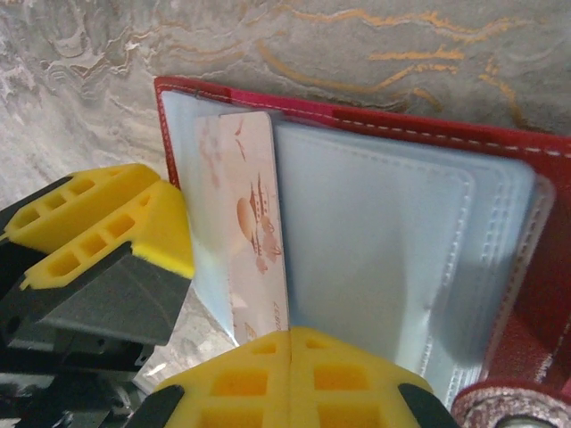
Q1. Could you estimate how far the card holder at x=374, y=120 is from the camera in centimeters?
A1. ~8.7cm.

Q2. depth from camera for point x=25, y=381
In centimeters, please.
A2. ~11.2cm.

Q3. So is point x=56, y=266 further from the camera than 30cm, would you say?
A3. Nope.

